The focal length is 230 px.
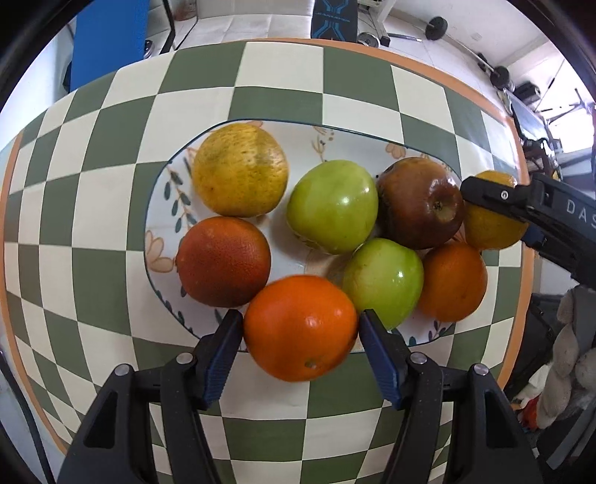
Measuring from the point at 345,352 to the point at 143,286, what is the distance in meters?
0.162

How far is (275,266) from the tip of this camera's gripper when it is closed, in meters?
0.045

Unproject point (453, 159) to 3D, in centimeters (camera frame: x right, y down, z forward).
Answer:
(17.1, -10.3, 19.6)

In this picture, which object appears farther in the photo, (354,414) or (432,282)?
(354,414)

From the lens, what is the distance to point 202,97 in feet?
0.519

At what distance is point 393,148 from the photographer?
156mm

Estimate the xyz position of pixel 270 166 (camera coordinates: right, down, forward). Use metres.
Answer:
(-0.015, -0.044, 0.111)

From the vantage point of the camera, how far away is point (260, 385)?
0.172 m

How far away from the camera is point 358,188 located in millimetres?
123

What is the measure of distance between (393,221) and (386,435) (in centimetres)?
25.1

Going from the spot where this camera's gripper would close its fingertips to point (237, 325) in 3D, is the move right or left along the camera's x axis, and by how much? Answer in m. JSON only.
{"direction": "left", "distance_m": 0.030}

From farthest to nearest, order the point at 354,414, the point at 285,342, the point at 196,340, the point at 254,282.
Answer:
1. the point at 354,414
2. the point at 196,340
3. the point at 254,282
4. the point at 285,342

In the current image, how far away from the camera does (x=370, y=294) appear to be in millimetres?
125

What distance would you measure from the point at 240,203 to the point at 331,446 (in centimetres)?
25.9

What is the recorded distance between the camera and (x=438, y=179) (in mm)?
118

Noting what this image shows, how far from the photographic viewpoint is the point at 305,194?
0.403 feet

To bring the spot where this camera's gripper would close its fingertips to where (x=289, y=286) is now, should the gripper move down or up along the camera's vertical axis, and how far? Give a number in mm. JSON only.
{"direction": "up", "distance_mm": 19}

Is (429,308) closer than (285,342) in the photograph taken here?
No

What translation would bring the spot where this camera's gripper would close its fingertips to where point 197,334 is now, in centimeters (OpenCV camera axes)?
(-6.9, 2.0, 0.5)

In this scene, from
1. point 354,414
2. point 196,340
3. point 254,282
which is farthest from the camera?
point 354,414

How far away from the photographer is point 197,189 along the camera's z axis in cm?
11.8

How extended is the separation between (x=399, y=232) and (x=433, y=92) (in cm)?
21.6

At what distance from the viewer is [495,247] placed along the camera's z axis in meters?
0.128

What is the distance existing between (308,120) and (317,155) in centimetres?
4.4

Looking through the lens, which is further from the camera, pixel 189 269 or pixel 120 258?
pixel 120 258

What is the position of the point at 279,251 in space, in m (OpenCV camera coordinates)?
(-0.014, -0.001, 0.164)

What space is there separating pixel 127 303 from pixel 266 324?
0.146 metres
